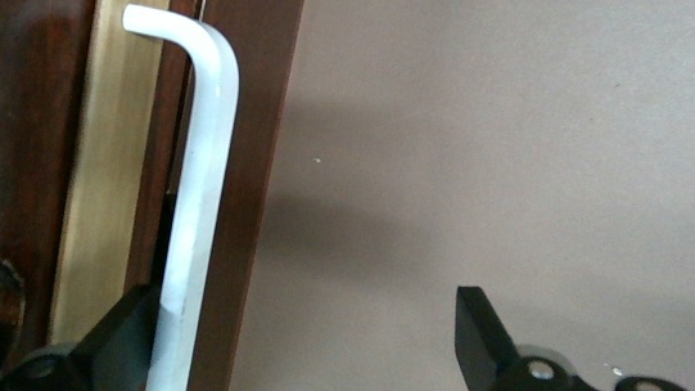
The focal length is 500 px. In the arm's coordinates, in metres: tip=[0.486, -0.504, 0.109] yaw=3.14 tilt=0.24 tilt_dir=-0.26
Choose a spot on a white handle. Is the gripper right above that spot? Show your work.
White handle: at (206, 46)
Where the gripper would land: (371, 228)
Offset right in the picture ≈ -0.015 m
Offset up in the picture ≈ 0.083 m
Picture right, in the arm's axes = (cos(yaw), sin(yaw)) = (cos(3.14), sin(3.14)) = (-1.000, 0.002)
Picture up, in the arm's axes = (-sin(yaw), cos(yaw)) = (-0.002, -1.000)
Move = offset right * picture right + offset up * picture up = -0.015 * (-1.000, 0.002) + 0.083 * (-0.002, -1.000) = (0.015, -0.083) m
Goal = tip + move = (0.486, -0.504) + (0.015, -0.083) = (0.501, -0.587) m
Length of the move = sqrt(0.015^2 + (-0.083)^2) = 0.084 m
Lined up (within 0.02 m)? 0.084 >= 0.02, so no
